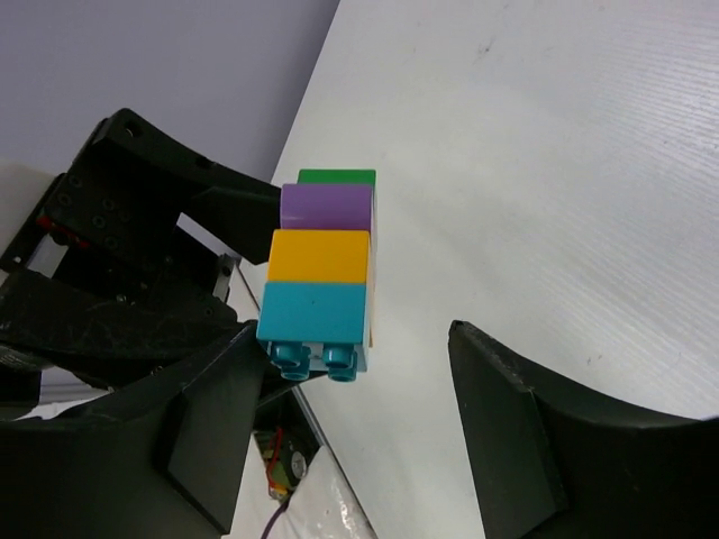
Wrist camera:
**Pick the farther one: the green brick at x=308, y=174 or the yellow brick at x=303, y=255.**
The green brick.

**how long the purple brick at x=310, y=207 is?**
~0.032 m.

**How long is the yellow brick at x=303, y=255 in actual size?**
~0.032 m.

